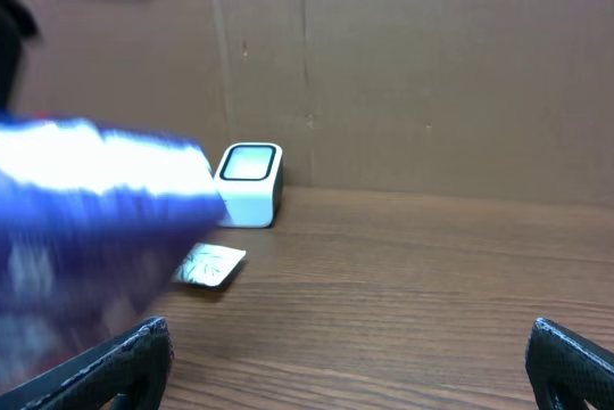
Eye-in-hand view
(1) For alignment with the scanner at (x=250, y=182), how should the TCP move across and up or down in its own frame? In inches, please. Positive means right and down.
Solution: [-5.4, 4.6]
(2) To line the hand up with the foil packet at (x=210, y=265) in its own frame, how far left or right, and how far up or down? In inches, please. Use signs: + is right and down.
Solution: [-5.8, 6.0]
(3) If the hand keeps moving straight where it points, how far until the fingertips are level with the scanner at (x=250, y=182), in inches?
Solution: 16.0
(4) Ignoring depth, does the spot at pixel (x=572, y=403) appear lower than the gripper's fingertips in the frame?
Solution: yes
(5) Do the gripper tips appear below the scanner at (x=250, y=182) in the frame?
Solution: yes
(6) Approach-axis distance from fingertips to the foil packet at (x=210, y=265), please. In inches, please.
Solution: 10.2
